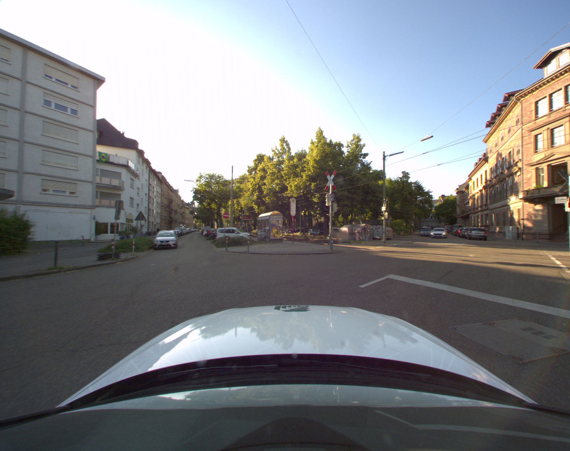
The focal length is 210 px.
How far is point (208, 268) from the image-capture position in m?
7.87

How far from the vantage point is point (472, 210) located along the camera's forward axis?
162 ft

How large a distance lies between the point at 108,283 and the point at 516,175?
39.7m

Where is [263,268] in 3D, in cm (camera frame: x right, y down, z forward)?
(-93, 158, 766)

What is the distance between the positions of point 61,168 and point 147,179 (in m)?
23.3

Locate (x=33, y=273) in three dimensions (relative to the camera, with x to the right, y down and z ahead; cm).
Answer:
(-834, 159, 695)

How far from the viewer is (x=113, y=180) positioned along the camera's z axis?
28.4 meters

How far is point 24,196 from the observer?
67.2ft

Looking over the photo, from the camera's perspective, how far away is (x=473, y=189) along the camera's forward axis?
48.2 meters

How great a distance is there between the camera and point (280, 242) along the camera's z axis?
786 inches

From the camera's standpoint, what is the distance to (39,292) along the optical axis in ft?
16.6

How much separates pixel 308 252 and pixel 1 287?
10792 millimetres

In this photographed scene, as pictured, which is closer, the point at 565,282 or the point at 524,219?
the point at 565,282

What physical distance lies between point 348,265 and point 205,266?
5612 mm

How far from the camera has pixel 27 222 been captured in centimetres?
1245

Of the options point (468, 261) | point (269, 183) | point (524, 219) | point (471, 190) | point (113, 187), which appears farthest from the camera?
point (471, 190)

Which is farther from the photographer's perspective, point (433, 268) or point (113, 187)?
point (113, 187)

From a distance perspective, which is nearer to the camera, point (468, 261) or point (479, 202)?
point (468, 261)

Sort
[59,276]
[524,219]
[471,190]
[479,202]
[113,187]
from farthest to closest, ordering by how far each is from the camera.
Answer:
[471,190], [479,202], [113,187], [524,219], [59,276]

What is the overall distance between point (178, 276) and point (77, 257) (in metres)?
10.0

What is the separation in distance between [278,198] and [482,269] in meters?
31.1

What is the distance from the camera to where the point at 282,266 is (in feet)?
26.4

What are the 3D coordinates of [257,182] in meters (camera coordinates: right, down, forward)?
(-6.97, -8.98, 46.98)
